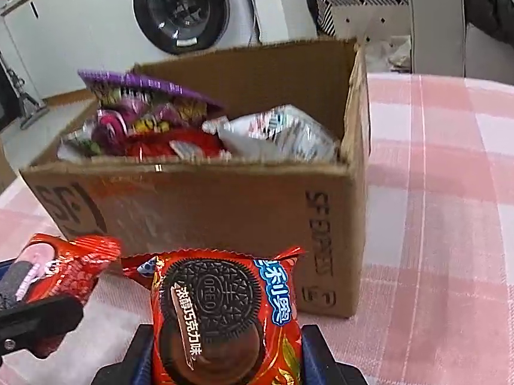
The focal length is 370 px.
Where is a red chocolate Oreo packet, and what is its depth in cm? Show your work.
Location: (226, 334)
Edges: (151, 355), (301, 342)
Size in the image = √((301 - 151)² + (355 - 342)²) = 151 px
Real size ≈ 4.4 cm
Distance from the camera = focal length × real size / size in the image = 370 × 4.4 / 151 = 10.8 cm
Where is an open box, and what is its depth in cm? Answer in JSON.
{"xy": [211, 214], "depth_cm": 16.5}
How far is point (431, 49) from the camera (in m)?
0.963
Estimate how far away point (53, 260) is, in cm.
17.2
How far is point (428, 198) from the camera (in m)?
0.232
